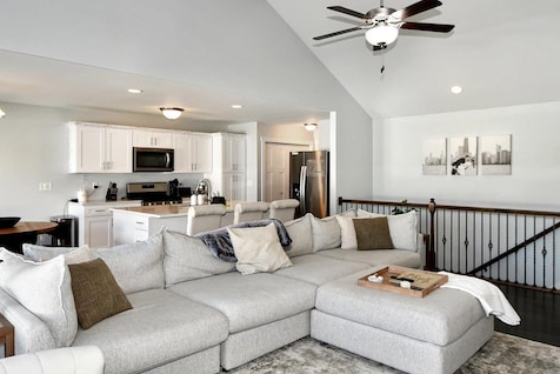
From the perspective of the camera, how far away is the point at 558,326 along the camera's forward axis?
3.79 m

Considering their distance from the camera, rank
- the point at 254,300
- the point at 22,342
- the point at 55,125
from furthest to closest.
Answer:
the point at 55,125 > the point at 254,300 > the point at 22,342

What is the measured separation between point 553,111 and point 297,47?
378cm

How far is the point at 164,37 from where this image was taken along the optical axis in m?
4.52

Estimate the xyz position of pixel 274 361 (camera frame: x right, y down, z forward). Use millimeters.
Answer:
(-36, 1290, 3132)

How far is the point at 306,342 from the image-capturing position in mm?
3460

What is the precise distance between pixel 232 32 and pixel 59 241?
140 inches

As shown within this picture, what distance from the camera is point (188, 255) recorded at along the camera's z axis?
11.9 ft

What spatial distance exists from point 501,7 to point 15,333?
206 inches

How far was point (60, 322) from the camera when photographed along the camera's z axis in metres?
2.31

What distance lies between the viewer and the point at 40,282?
2.36m

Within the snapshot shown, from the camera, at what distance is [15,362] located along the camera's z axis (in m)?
1.73

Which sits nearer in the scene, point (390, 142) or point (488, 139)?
point (488, 139)

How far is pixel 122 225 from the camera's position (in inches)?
233

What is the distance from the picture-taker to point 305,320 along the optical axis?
3.49 m

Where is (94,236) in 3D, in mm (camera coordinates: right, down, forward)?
(-2869, 771, 6628)

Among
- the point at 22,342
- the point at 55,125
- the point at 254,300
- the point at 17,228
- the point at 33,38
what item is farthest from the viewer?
the point at 55,125

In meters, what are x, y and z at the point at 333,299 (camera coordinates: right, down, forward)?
(0.43, 0.89, 3.35)

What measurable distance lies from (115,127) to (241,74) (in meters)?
2.79

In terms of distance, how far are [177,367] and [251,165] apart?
627 centimetres

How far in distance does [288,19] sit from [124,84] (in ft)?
7.86

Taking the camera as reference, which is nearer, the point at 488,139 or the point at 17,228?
the point at 17,228

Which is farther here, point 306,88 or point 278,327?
point 306,88
